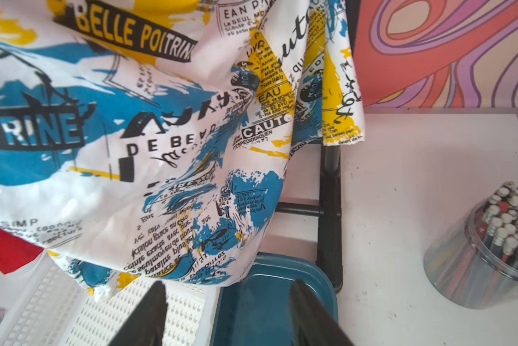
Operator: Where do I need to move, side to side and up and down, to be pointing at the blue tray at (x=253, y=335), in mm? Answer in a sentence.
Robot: Move the gripper 41 mm to the right and 317 mm down.
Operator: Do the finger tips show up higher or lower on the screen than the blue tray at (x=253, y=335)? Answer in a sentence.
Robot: In the image, the finger tips appear higher than the blue tray at (x=253, y=335).
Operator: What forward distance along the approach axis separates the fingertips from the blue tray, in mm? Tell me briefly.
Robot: About 161 mm.
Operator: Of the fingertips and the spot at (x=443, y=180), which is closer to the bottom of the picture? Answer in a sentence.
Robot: The fingertips are nearer the bottom of the picture than the spot at (x=443, y=180).
